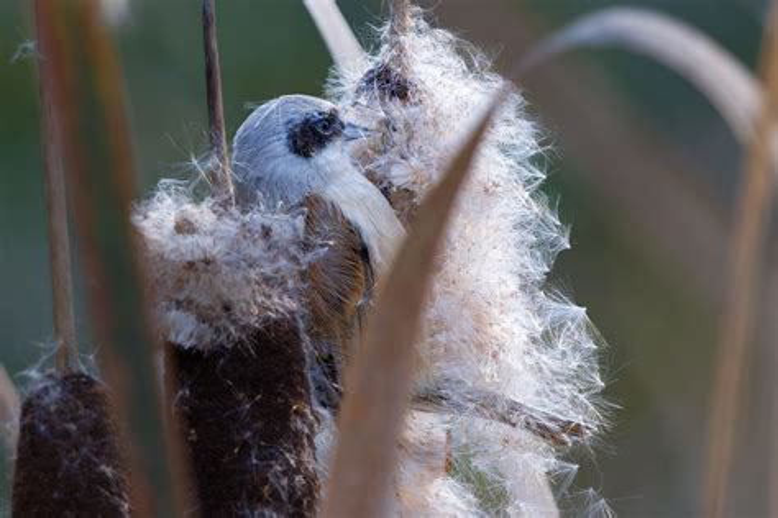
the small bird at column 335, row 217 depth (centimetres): 42.4
